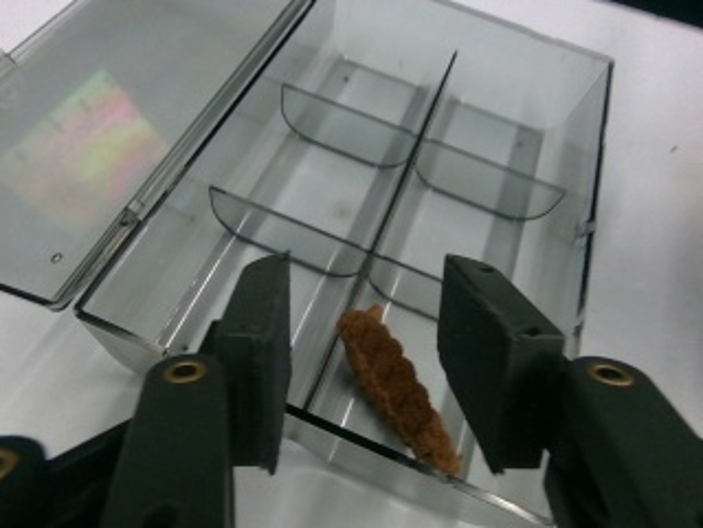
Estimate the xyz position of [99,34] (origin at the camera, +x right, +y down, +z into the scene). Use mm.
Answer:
(-121, -111, 222)

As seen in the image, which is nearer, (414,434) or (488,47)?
(414,434)

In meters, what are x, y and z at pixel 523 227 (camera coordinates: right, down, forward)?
(0.071, -0.015, 0.202)

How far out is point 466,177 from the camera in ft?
0.642

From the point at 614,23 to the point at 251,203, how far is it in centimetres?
26.1

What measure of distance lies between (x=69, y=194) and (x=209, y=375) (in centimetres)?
14.9

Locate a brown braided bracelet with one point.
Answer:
[398,388]

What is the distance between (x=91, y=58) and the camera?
21.4 centimetres

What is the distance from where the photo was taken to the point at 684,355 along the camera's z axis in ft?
0.616

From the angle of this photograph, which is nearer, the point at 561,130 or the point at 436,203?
the point at 436,203

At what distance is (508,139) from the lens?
22.8 cm

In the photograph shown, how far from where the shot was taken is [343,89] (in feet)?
0.747

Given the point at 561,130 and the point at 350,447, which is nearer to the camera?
the point at 350,447

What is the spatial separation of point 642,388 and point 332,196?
14.5 cm

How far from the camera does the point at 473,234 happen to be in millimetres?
198

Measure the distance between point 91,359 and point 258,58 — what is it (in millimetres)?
119

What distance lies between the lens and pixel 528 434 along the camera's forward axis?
78 mm

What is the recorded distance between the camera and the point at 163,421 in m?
0.056
